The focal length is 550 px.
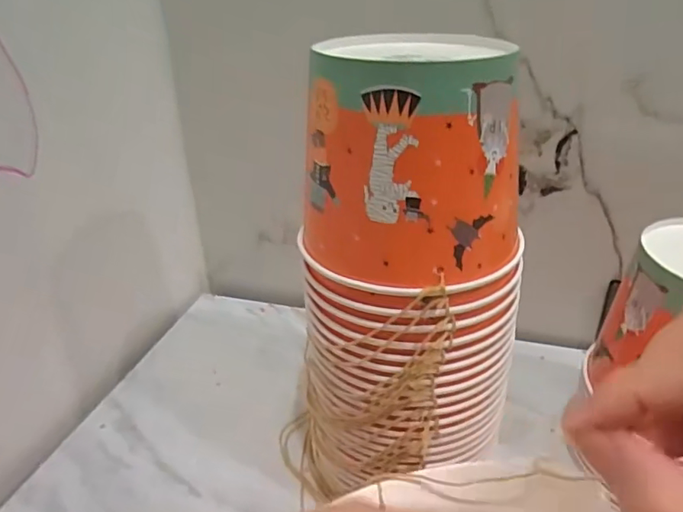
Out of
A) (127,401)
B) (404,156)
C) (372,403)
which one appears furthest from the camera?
(127,401)

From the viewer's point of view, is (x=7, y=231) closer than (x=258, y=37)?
Yes

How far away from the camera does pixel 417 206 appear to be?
314mm

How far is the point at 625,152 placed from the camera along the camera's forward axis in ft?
1.706

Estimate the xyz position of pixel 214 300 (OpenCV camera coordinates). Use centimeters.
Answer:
(-16.2, 5.7, 71.9)

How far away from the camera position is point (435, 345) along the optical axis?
13.57 inches

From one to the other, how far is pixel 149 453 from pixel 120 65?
37.5cm

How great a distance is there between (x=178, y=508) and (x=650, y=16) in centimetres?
58.6

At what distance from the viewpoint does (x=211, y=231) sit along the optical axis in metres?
0.737

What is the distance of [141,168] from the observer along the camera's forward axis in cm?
59.7

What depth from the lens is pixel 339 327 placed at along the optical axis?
0.372 metres

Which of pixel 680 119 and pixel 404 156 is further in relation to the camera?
pixel 680 119

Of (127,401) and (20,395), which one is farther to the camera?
(127,401)

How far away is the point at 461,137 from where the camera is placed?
11.94 inches

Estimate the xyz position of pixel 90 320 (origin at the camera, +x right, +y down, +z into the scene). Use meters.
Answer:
(-0.245, 0.063, 0.558)

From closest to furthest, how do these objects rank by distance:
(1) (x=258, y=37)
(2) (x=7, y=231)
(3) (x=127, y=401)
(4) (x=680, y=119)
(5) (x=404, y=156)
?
1. (5) (x=404, y=156)
2. (2) (x=7, y=231)
3. (4) (x=680, y=119)
4. (3) (x=127, y=401)
5. (1) (x=258, y=37)

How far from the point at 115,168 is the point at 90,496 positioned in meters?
0.303

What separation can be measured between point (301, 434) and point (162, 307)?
0.247m

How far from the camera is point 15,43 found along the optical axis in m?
0.443

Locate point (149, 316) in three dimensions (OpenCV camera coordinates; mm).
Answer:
(-219, 69, 645)

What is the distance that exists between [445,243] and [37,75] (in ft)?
1.214

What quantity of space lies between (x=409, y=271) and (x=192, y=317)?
0.432 metres

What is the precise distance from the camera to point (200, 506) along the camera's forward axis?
1.541 feet
